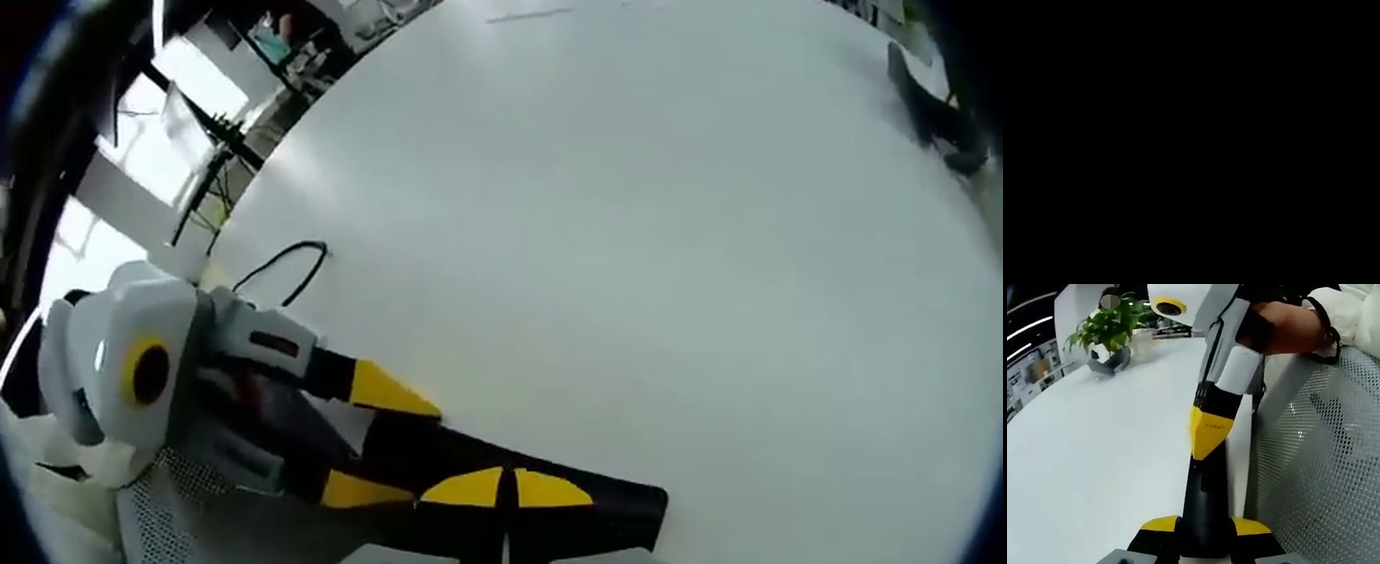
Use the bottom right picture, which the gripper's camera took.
the white table at x=1087, y=462 depth from viewpoint	18.1 centimeters.
sensor-to-point x=1154, y=484 distance	15.3 centimeters.
point x=1134, y=438 compared to point x=1108, y=538, nearer	Point x=1108, y=538.
